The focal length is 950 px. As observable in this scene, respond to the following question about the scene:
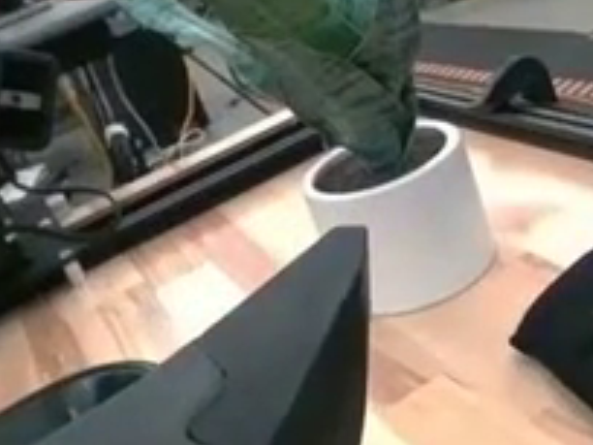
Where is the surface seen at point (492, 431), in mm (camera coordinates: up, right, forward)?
(-88, 84, 408)

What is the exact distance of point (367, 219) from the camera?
1.665ft

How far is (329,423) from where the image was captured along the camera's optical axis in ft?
0.260

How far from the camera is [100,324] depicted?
65.0cm

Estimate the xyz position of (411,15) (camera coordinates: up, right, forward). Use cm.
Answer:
(11.3, 6.4, 50.7)

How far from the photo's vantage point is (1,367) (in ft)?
2.111

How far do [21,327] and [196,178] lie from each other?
0.206m

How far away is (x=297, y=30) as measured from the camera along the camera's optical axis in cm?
47.4

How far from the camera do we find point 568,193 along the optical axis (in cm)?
58.2

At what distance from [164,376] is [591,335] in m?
0.365

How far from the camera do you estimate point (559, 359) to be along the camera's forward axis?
0.411m

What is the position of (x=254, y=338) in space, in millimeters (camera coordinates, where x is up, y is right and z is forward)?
(-9, -3, 77)

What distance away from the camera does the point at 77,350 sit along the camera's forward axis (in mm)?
629

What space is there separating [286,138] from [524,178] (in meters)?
0.281

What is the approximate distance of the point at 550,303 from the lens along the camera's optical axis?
439mm

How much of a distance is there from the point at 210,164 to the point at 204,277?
208mm
